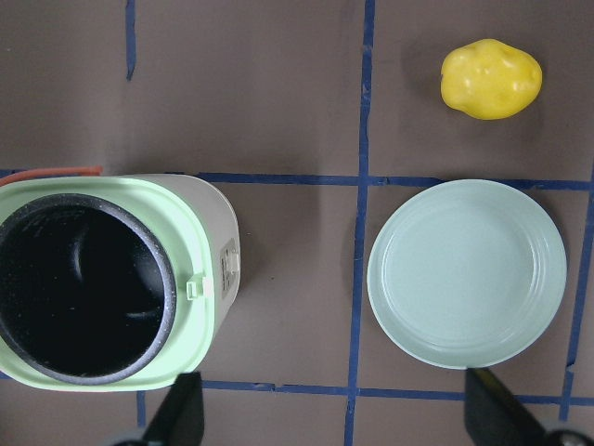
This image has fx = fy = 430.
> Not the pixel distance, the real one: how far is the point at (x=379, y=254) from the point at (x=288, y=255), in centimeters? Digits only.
9.9
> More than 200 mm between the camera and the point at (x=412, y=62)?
yep
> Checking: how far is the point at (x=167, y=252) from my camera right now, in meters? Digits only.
0.287
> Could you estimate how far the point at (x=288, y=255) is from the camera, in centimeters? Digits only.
47.0
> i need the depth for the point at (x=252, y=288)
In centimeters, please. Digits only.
47.7
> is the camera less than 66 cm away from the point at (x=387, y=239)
yep
